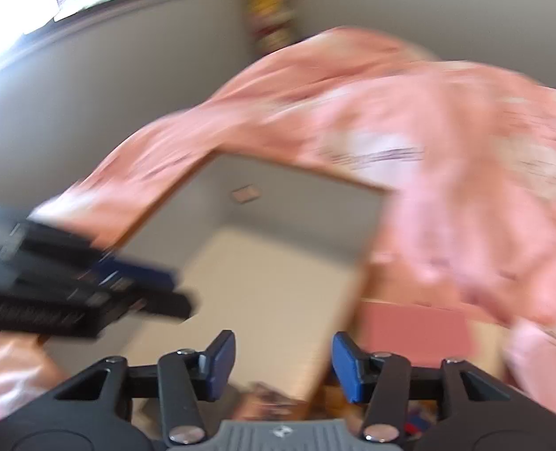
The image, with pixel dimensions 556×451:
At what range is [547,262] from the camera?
0.321 m

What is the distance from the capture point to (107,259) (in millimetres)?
187

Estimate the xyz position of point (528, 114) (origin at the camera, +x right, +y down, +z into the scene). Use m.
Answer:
(0.557, -0.269, 0.561)

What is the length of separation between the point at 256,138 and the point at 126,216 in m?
0.269

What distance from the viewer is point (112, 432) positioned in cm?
5.0

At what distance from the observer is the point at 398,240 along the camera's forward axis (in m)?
0.424

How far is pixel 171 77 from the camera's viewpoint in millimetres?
1613

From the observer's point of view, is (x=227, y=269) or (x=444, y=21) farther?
(x=444, y=21)

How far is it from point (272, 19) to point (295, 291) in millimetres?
2009

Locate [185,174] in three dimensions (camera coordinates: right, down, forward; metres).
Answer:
(-0.104, -0.060, 0.366)

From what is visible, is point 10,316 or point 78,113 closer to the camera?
point 10,316

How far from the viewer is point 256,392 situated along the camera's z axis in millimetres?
273

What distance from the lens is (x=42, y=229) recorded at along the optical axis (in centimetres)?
17.6

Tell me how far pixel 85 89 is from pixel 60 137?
0.801 ft

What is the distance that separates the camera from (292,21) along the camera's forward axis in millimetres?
1906

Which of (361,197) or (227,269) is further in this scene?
(227,269)

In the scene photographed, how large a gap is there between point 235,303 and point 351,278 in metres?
0.138

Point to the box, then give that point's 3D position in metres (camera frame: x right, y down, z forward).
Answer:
[290,227], at (0.016, 0.002, 0.420)
